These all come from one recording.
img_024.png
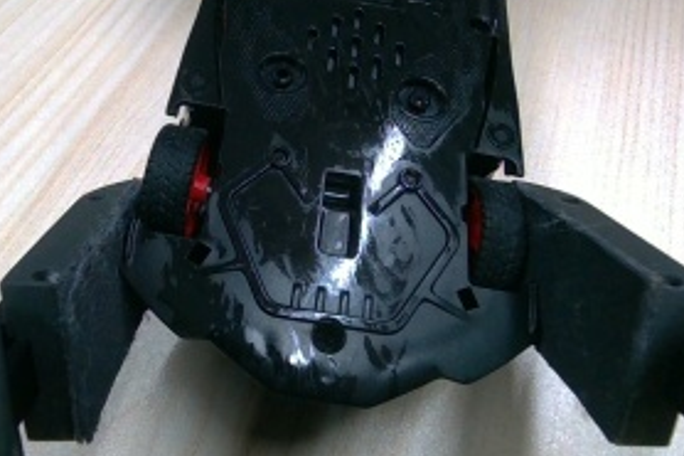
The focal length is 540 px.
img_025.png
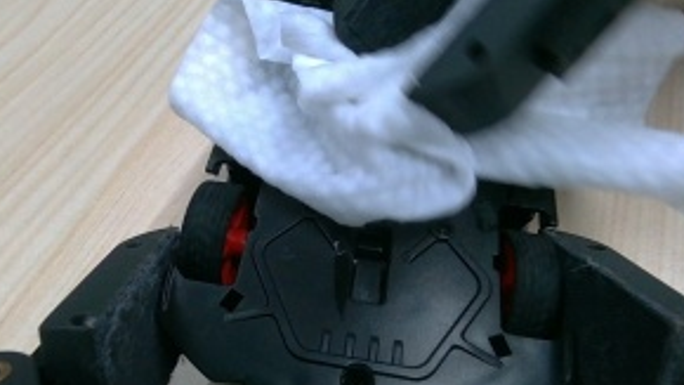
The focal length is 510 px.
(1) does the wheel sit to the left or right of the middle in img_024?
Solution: left
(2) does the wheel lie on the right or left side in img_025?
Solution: left
